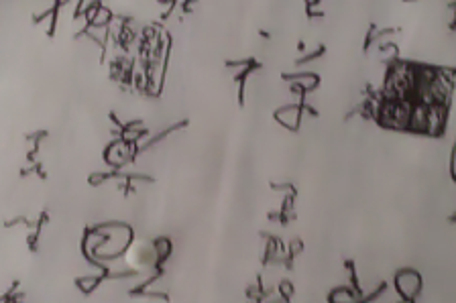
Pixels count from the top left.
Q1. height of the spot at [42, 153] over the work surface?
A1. 0.0 centimetres

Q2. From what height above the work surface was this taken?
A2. 39.3 centimetres

